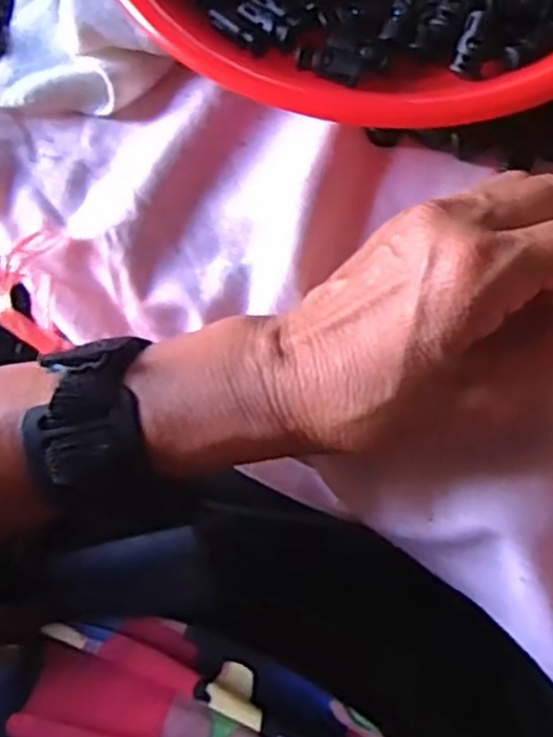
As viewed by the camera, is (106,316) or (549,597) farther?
(106,316)

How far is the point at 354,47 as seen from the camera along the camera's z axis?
292mm

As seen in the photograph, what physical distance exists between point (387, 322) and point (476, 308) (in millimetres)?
29

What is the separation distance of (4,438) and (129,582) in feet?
0.214

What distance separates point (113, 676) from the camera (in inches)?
10.54

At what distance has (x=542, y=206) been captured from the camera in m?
0.234

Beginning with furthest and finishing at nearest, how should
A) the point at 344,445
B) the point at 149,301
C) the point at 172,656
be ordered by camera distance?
the point at 149,301 > the point at 172,656 > the point at 344,445

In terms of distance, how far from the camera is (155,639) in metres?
0.277

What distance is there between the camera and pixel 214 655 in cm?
27.3

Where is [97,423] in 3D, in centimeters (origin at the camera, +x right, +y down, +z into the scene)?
(-5.6, 1.6, 24.8)

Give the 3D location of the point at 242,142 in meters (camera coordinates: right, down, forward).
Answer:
(-0.015, -0.098, 0.314)

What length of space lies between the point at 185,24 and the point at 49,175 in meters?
0.087

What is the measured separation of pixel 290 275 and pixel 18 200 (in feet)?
0.402

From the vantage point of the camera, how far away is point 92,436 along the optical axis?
248mm

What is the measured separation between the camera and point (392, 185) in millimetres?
304

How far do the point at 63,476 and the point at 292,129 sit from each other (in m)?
0.164

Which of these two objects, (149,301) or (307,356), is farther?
(149,301)

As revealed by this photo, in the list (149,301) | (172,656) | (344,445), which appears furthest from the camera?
(149,301)

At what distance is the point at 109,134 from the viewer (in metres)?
0.326

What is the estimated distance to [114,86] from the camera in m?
0.312

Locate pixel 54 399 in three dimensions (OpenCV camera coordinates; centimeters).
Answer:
(-7.0, 0.8, 25.0)

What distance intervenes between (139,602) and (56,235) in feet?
0.477
